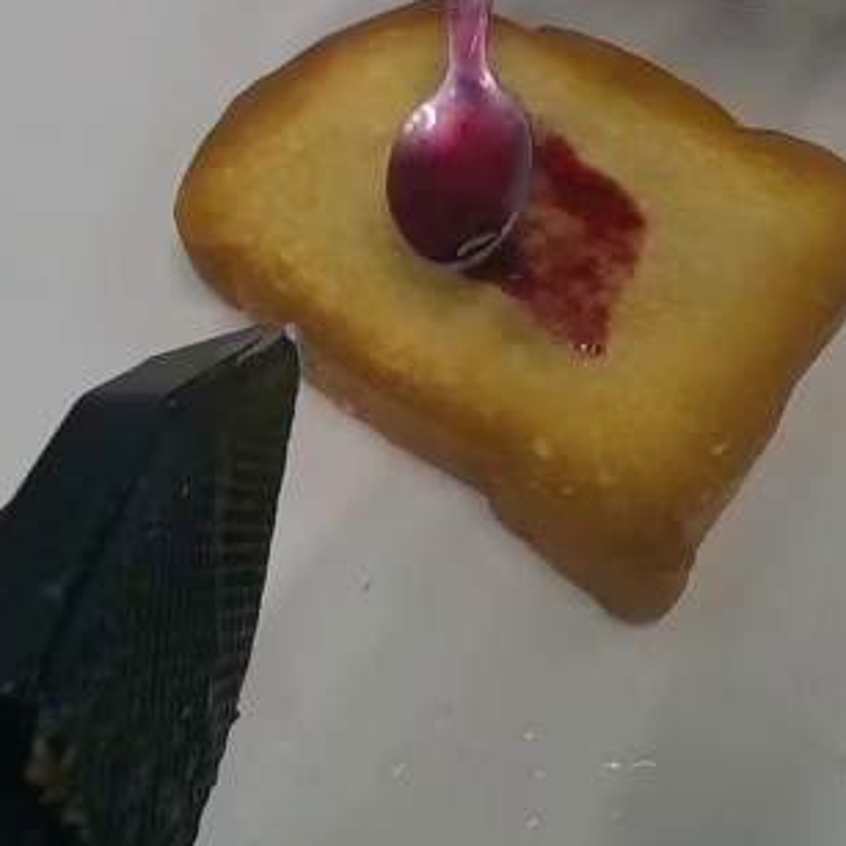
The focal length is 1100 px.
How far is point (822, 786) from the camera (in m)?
0.181
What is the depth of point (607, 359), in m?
0.202
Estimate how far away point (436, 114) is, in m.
0.204
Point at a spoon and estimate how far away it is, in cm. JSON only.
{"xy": [464, 122], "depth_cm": 20.3}
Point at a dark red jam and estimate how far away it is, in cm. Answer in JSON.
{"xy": [574, 221], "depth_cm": 22.2}
